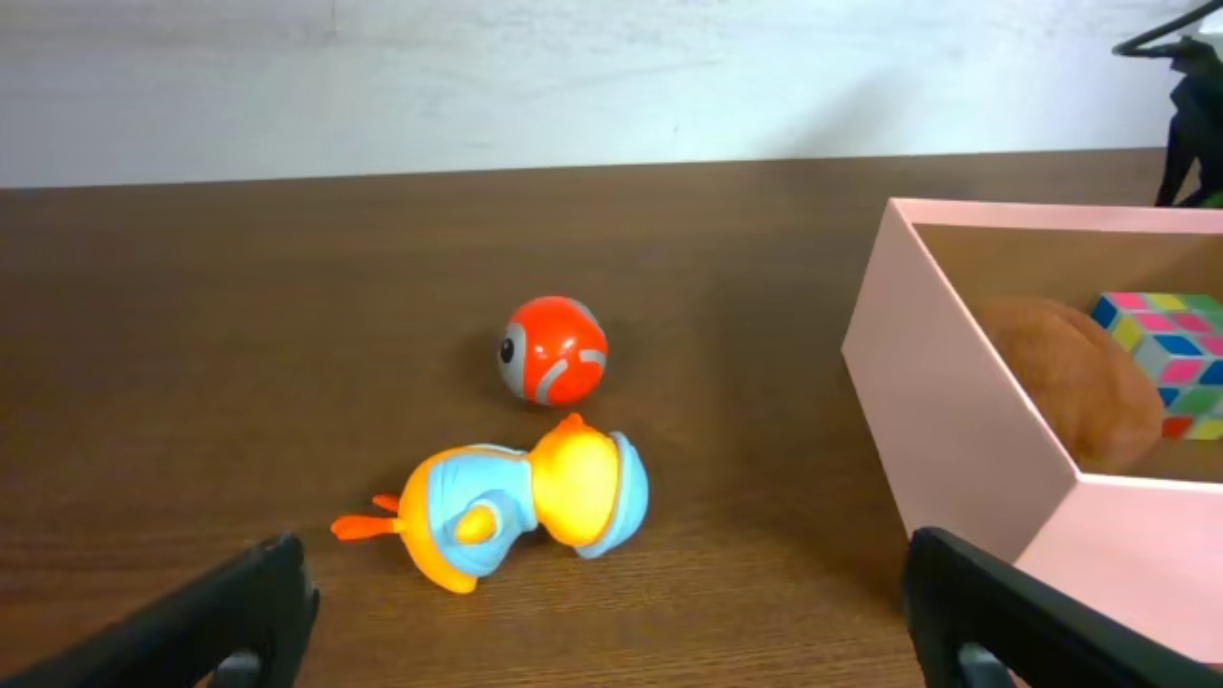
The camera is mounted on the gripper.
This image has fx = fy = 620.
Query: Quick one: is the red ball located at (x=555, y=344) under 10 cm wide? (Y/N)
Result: Y
